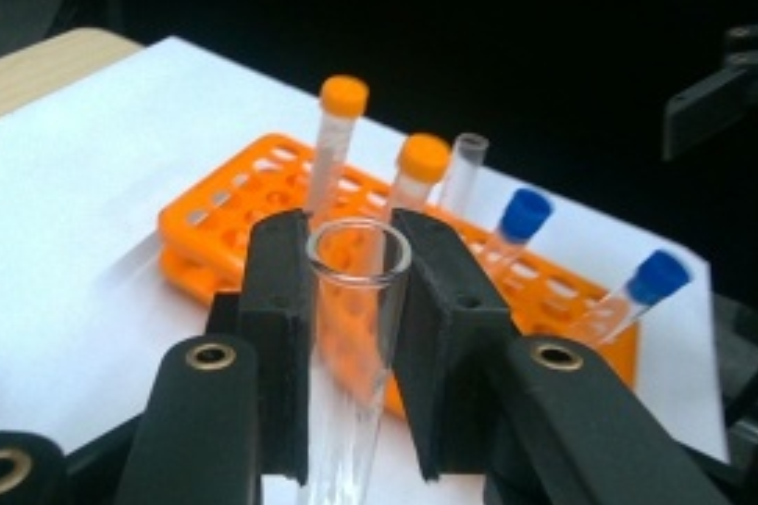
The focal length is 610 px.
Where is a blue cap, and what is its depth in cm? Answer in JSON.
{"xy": [662, 276], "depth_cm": 22.7}
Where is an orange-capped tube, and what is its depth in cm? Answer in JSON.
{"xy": [342, 90], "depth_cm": 27.7}
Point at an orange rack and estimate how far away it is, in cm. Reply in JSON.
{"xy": [256, 187], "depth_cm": 35.1}
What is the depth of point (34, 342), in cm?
29.2
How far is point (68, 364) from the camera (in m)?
0.287
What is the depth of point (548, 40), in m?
1.055
